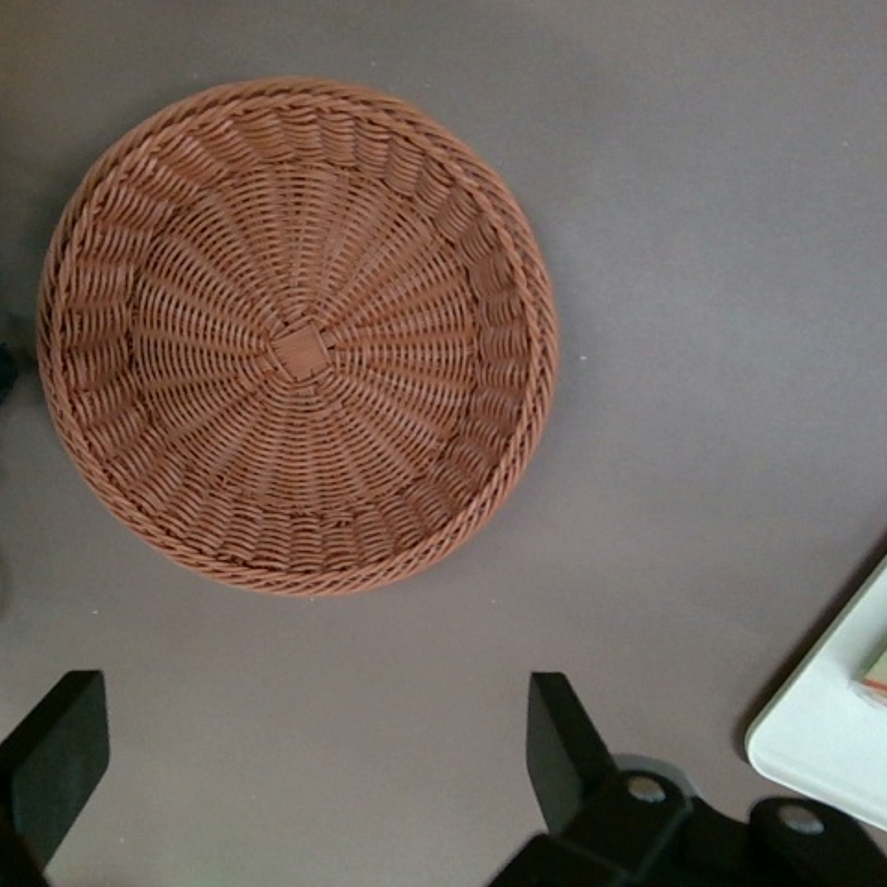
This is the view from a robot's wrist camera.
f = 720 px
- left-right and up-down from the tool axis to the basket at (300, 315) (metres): 0.032 left, 0.089 up
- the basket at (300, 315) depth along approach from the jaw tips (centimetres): 28.8
